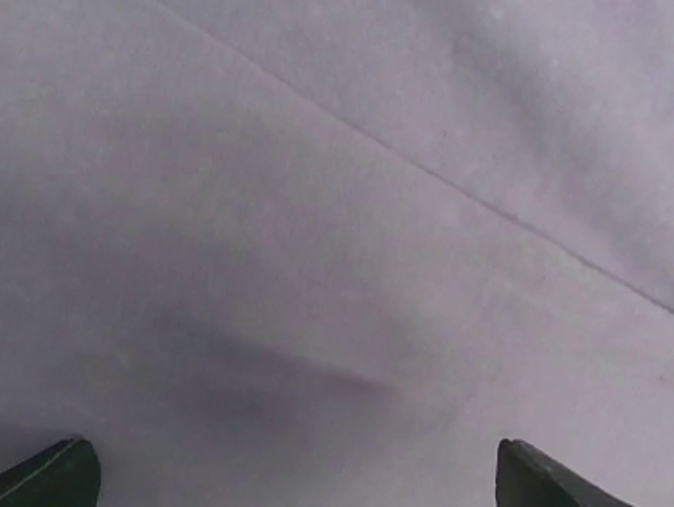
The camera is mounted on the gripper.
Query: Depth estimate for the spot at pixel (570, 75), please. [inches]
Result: 7.0 inches.
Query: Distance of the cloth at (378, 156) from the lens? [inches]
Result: 6.4 inches.
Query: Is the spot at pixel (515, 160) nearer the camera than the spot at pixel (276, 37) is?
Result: No.
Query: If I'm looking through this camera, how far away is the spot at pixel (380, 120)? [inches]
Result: 6.4 inches.
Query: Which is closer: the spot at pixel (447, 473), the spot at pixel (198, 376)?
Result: The spot at pixel (198, 376).
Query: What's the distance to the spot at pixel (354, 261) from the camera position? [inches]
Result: 6.5 inches.
